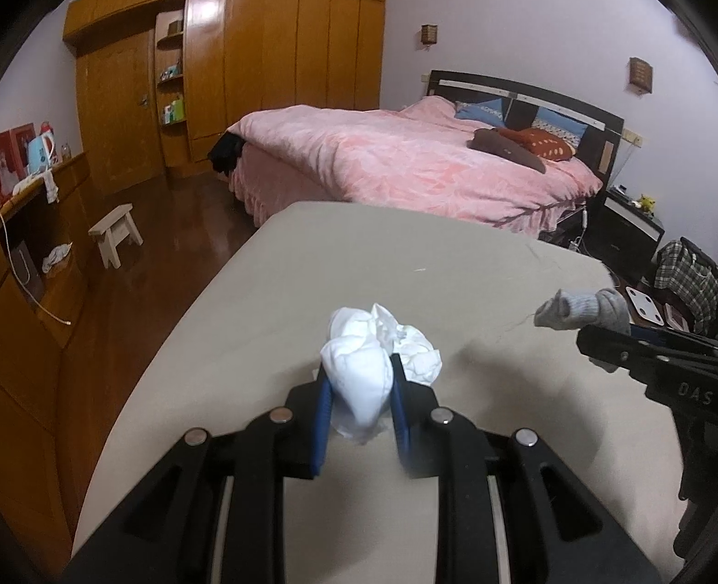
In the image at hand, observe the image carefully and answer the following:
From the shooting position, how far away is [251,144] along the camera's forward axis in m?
1.15

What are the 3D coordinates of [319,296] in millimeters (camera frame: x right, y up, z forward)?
(-40, -4, 280)

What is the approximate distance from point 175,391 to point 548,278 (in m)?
0.44

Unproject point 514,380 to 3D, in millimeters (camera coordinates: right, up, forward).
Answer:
(133, -75, 207)

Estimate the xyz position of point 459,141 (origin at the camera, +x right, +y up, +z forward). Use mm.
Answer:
(455, 688, 1103)

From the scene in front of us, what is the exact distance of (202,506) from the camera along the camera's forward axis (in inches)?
1.68

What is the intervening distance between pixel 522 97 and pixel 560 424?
2.55 meters

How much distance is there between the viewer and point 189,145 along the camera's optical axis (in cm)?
216.1

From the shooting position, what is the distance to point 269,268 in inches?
12.36

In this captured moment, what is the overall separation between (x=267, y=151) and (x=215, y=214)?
33.12 inches

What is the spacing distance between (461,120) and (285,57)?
1941 millimetres

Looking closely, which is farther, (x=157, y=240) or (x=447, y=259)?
(x=157, y=240)

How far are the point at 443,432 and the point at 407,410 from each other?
15 millimetres

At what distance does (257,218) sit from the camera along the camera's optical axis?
1194mm

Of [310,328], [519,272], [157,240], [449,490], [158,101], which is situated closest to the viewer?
[449,490]

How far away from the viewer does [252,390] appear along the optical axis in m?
0.20

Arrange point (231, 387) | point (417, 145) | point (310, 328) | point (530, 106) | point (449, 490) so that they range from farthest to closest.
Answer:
point (530, 106) > point (417, 145) > point (310, 328) > point (231, 387) > point (449, 490)

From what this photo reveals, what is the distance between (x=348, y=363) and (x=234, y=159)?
164.0cm

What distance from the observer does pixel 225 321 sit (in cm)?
24.8

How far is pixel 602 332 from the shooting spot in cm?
12.0

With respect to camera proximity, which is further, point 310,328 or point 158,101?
point 158,101

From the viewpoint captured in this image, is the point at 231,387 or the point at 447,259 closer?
the point at 231,387

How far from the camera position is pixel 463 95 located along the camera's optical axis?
2065 millimetres
